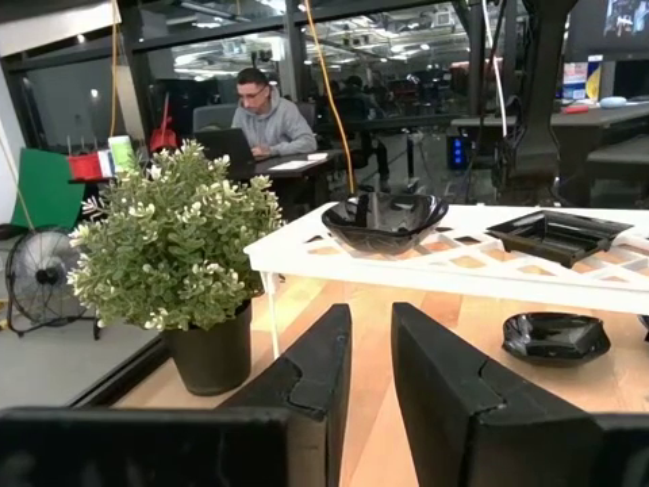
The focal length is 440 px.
(1) Moving the glossy black plate at (x=552, y=338) toward the potted plant: is that a move to the left or to the right in this view?
A) left B) right
Solution: A)
(2) In the camera frame, which vertical direction should the end effector take to avoid the glossy black plate at (x=552, y=338): down or up?
A) up B) down
Solution: A)
